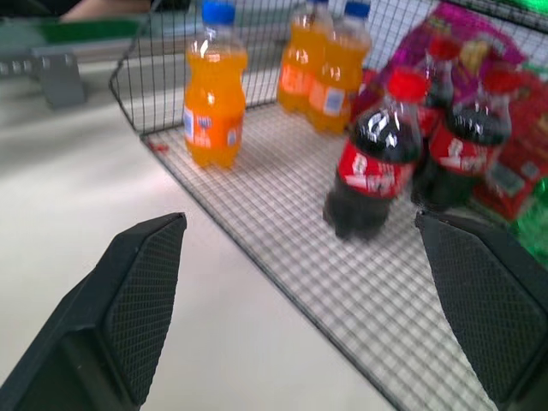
In the comparison between the spot at <116, 169> and the spot at <300, 15>, the closer to the camera is the spot at <116, 169>.
By my estimate, the spot at <340, 116> is 0.463 m from the camera.
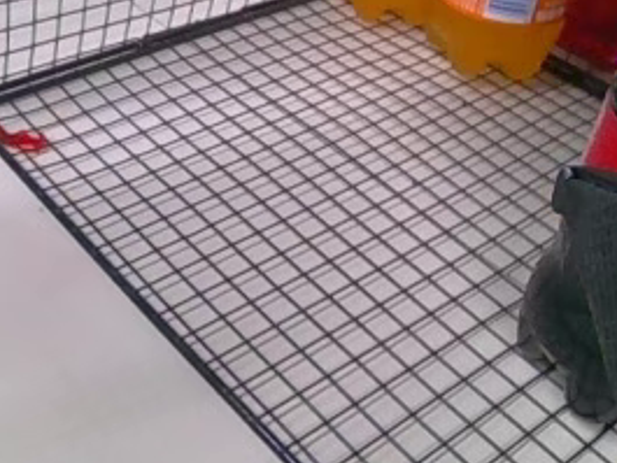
In the comparison between the spot at <257, 175> and the spot at <154, 366>, the closer to the camera is the spot at <154, 366>.
By my estimate, the spot at <103, 461> is 0.280 m from the camera.
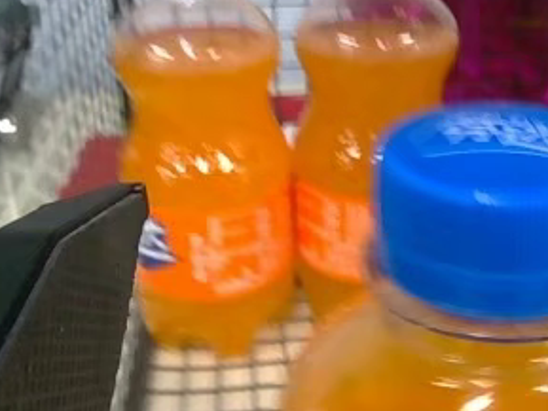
In the comparison between the spot at <418, 349> and the spot at <224, 35>, the closer to the camera is the spot at <418, 349>.
By my estimate, the spot at <42, 110> is 0.505 m from the camera.
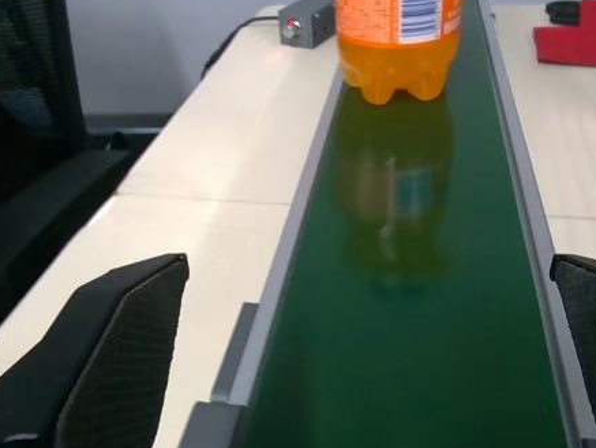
In the comparison between the spot at <68, 85> and the spot at <544, 25>, the closer to the camera is the spot at <544, 25>.
By my estimate, the spot at <207, 216> is 0.344 m from the camera.
